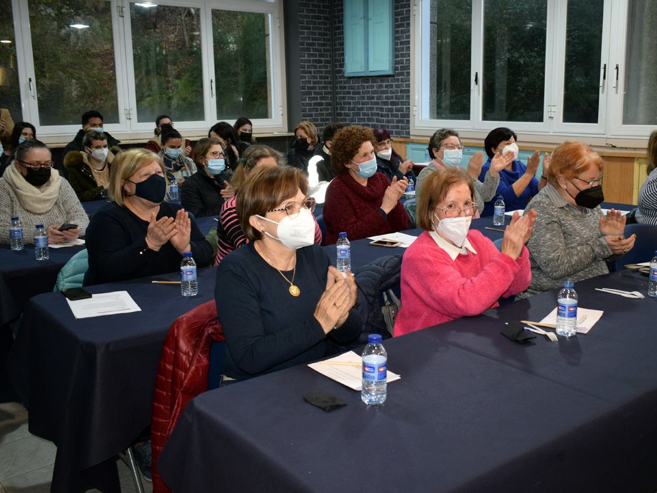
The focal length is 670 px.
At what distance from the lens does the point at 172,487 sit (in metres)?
1.72

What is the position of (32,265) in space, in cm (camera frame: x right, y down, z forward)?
(-151, 10, 344)

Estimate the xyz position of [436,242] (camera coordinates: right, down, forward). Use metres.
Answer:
(0.41, -0.01, 2.49)

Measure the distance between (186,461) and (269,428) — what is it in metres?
0.27

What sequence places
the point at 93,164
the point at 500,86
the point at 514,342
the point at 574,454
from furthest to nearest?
the point at 500,86
the point at 93,164
the point at 514,342
the point at 574,454

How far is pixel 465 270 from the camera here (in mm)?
2530

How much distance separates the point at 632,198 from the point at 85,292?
19.3ft

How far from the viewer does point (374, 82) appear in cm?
1036

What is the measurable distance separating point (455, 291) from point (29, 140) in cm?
318

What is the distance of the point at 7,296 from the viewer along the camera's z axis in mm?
3325

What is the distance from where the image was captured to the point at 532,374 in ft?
6.09

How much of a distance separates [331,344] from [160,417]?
63 centimetres

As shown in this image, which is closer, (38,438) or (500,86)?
(38,438)

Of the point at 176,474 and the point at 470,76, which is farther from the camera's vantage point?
the point at 470,76

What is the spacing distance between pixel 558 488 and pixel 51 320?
73.7 inches

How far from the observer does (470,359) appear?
1.97m

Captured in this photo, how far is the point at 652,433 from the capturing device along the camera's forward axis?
5.78 ft

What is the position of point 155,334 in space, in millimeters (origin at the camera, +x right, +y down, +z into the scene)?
(-620, 316, 2402)

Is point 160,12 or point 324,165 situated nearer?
point 324,165

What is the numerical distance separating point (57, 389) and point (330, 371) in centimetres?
113

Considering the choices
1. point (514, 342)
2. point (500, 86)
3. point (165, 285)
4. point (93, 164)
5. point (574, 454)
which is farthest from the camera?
point (500, 86)

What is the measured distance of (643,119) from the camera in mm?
7086

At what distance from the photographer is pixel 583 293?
2.68 metres
